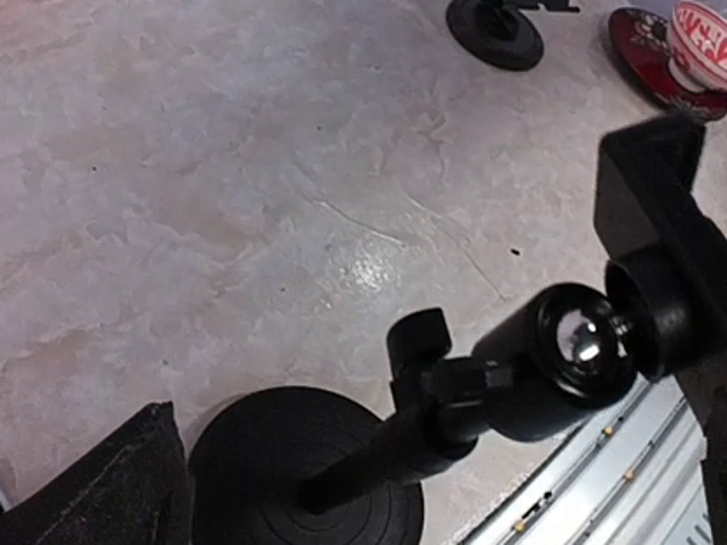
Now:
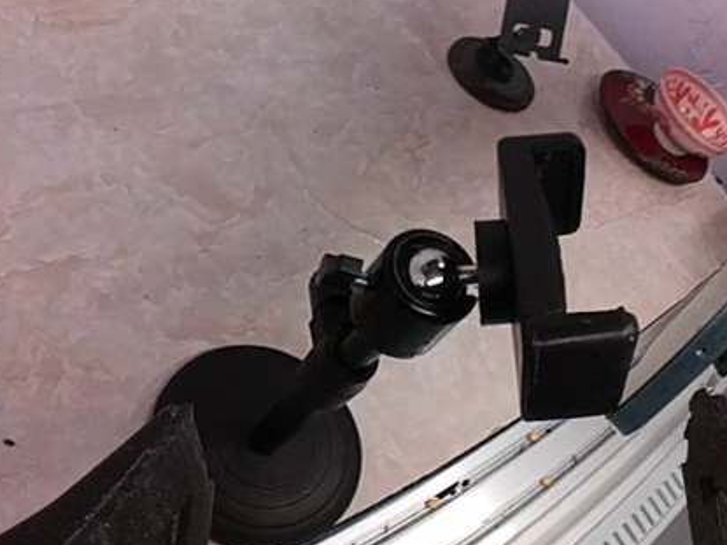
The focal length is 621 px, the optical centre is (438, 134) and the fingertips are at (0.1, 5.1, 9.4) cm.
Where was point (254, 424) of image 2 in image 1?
[303, 480]
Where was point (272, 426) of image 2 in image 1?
[325, 482]
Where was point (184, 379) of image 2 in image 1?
[212, 437]
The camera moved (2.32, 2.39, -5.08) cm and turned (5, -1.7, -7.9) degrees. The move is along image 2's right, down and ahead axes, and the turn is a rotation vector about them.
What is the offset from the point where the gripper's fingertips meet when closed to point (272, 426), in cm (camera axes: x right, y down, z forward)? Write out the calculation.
Match in image 1: (325, 482)
Lens distortion: too large to triangulate
Depth ~ 25.3 cm
Right of the camera ~ -7.5 cm
Down from the camera ~ 13.3 cm
From the fingertips = (right, down, depth) - fingertips = (-7.5, 13.3, 25.3) - (0.1, 5.1, 9.4) = (-7.6, 8.2, 15.9) cm
Would closing now pinch that exact spot? no
